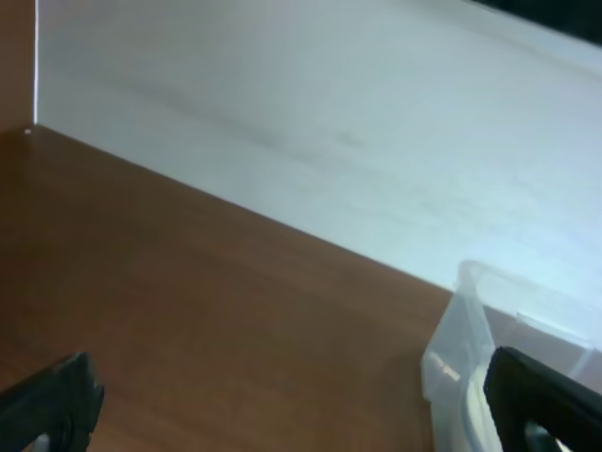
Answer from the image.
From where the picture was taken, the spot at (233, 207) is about 66.7 centimeters away.
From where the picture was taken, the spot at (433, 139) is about 57.8 centimeters away.
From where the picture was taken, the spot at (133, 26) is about 59.5 centimeters away.
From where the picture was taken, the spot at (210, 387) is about 37.1 centimeters away.
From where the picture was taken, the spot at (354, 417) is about 39.5 centimeters away.
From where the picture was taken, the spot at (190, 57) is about 59.7 centimeters away.
